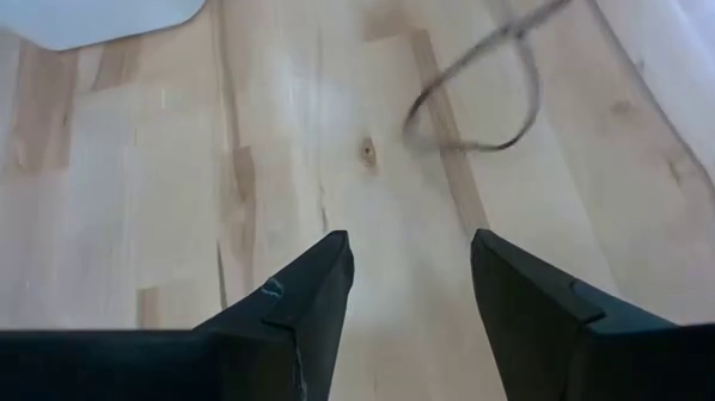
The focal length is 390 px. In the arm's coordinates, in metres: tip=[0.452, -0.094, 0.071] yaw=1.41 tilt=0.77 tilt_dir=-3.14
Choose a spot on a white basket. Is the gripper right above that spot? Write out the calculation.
White basket: pixel (69, 8)
Going straight down, the gripper lands at: (428, 287)
Error right in the picture ≈ -0.198 m
Error up in the picture ≈ 0.153 m
Picture right, in the arm's axes = (cos(yaw), sin(yaw)) = (cos(1.41), sin(1.41)) = (0.160, 0.987)
Picture up, in the arm's axes = (-sin(yaw), cos(yaw)) = (-0.987, 0.160)
Move = error right × picture right + error up × picture up = -0.198 × (0.160, 0.987) + 0.153 × (-0.987, 0.160) = (-0.183, -0.171) m
New position = tip + move = (0.452, -0.094) + (-0.183, -0.171) = (0.269, -0.265) m
Length of the move = √((-0.183)² + (-0.171)²) = 0.250 m
Lined up (within 0.02 m)? 0.250 ≥ 0.02, so no
